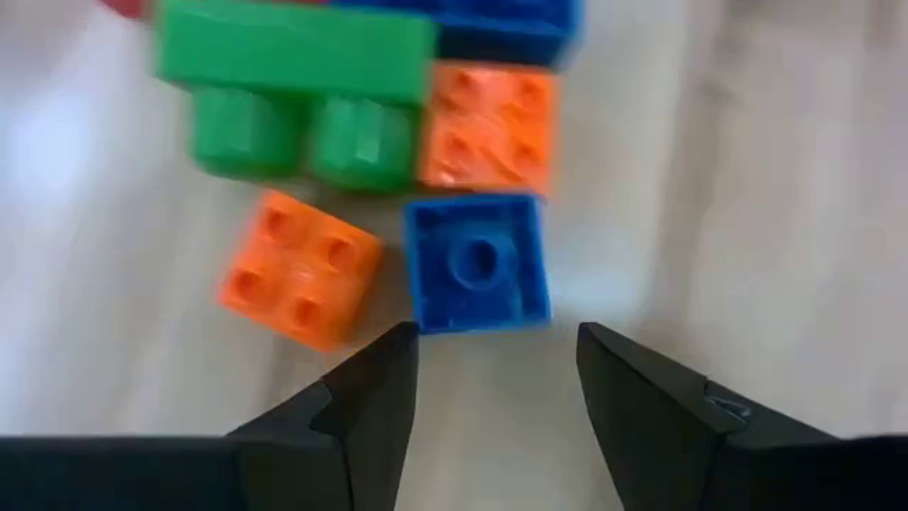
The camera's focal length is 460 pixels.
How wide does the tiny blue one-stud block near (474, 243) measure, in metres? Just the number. 0.032
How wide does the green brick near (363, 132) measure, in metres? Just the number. 0.026
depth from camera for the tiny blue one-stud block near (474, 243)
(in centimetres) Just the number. 11.1
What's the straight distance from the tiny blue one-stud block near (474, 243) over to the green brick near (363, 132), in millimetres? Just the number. 37
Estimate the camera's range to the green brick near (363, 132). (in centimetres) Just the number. 10.8
